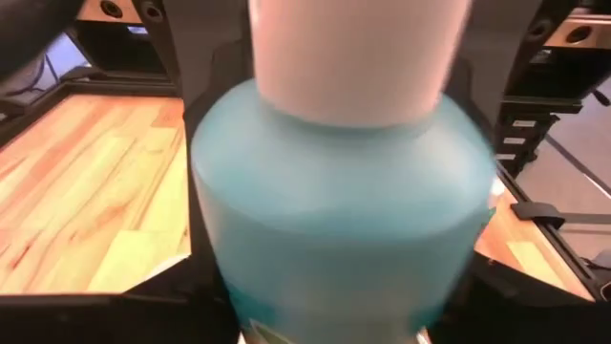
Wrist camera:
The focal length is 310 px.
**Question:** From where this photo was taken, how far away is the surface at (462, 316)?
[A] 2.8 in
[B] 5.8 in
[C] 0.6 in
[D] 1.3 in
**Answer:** A

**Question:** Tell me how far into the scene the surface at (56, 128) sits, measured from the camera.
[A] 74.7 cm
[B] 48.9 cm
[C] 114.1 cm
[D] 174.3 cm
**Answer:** B

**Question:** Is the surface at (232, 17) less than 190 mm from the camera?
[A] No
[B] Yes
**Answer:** B

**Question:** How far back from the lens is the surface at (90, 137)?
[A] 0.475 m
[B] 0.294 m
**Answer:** A

